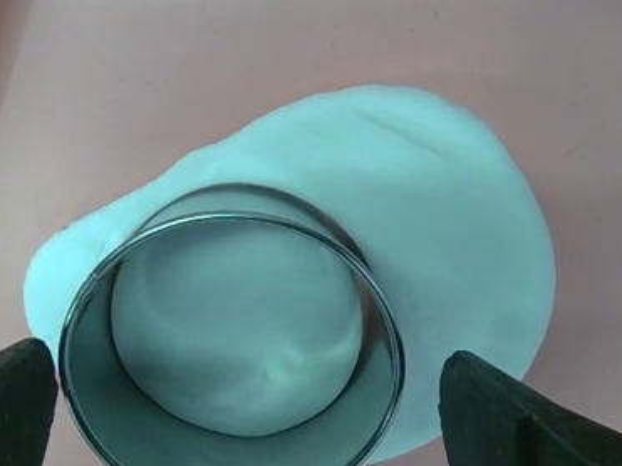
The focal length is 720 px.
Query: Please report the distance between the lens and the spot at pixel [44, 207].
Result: about 17.5 centimetres
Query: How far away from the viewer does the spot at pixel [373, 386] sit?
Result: about 17.7 centimetres
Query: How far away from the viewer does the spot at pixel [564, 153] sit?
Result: about 17.6 centimetres
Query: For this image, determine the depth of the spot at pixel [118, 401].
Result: about 17.5 centimetres
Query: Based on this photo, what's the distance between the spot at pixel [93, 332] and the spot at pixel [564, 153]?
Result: about 12.2 centimetres
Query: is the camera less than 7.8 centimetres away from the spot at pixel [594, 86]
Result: no
